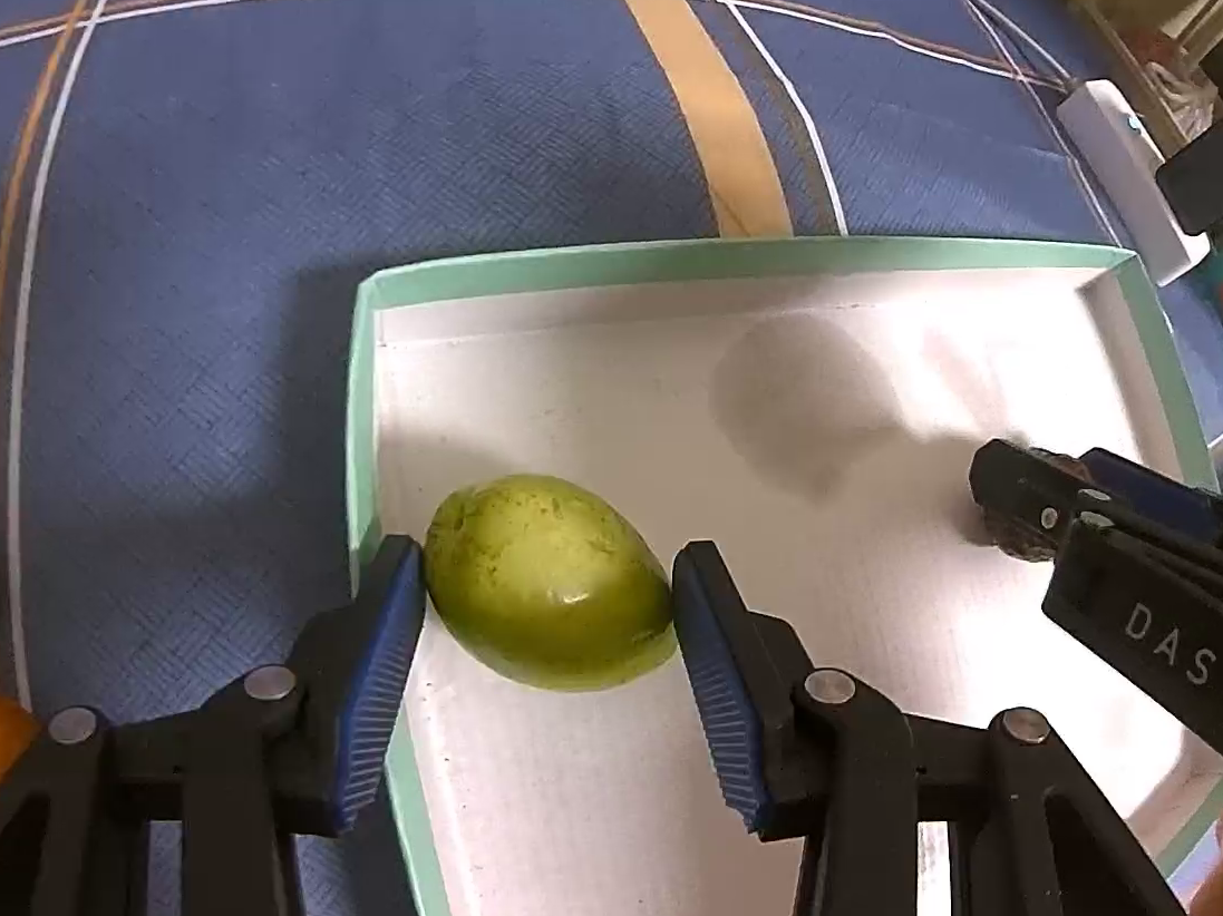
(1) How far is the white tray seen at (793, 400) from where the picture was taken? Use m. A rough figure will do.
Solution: 0.17
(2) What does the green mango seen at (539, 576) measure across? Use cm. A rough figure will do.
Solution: 4
